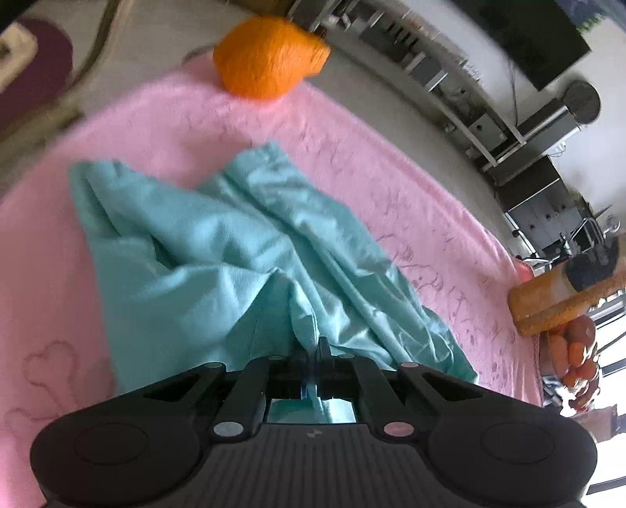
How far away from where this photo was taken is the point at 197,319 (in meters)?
0.119

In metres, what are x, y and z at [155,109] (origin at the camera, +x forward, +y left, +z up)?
(0.197, 0.142, 0.147)

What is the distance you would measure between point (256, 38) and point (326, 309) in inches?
9.53

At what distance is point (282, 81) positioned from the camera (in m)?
0.235

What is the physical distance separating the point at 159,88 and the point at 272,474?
30.7cm

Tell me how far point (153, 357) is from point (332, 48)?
2197 mm

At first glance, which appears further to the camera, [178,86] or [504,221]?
[504,221]

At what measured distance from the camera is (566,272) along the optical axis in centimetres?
31.1

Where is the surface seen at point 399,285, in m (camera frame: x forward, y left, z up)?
(0.240, -0.070, -0.008)

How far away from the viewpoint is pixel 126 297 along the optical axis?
4.51 inches

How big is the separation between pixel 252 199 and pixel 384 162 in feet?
0.704

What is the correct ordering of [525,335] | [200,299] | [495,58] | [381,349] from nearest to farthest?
[200,299], [381,349], [525,335], [495,58]

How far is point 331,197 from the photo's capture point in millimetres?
260

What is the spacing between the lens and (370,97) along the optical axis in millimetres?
1438

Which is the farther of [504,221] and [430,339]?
[504,221]

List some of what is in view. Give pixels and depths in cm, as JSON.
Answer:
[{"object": "crumpled teal garment", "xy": [219, 250], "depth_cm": 15.0}, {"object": "pink dog-print blanket", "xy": [391, 176], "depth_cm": 33.7}]

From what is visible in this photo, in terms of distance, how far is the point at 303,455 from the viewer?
5.1 centimetres

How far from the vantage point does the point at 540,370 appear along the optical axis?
36.2cm
